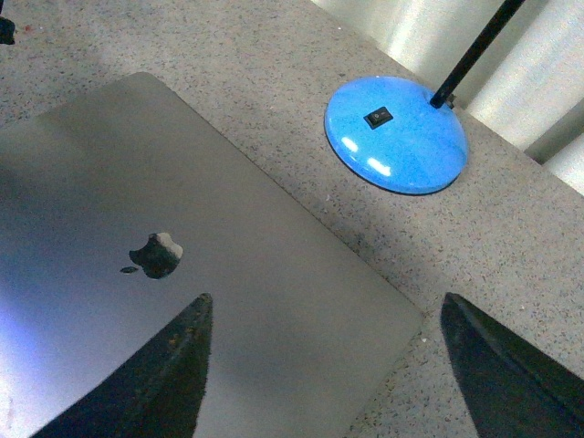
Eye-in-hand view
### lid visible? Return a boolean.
true

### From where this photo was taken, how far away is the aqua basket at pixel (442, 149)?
I don't see the aqua basket anywhere in the frame.

